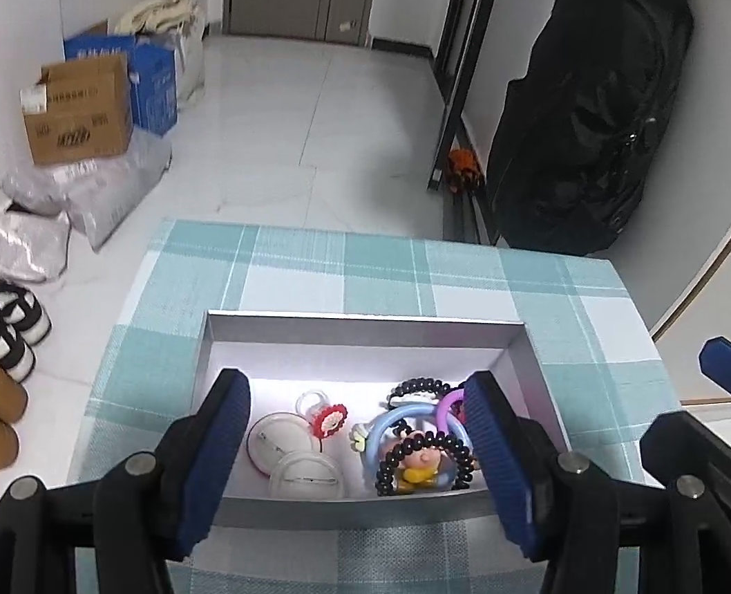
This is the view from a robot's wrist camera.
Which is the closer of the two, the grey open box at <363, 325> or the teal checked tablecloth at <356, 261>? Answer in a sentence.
Out of the grey open box at <363, 325> and the teal checked tablecloth at <356, 261>, closest to the camera is the grey open box.
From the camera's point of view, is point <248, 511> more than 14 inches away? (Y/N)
N
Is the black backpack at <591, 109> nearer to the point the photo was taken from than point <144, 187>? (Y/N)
Y
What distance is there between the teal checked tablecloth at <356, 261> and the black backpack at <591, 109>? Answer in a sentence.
The distance separating the teal checked tablecloth at <356, 261> and the black backpack at <591, 109> is roughly 13.4 inches.
